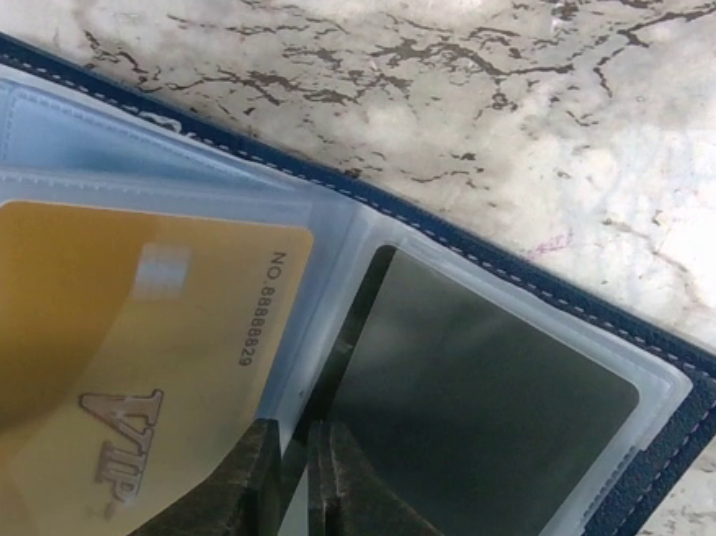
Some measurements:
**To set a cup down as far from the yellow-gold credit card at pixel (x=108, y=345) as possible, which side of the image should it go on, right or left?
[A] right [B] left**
A

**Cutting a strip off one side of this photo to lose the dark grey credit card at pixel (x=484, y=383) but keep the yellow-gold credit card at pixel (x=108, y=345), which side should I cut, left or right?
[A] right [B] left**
A

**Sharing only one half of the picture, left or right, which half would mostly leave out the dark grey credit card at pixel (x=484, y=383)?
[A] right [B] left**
B

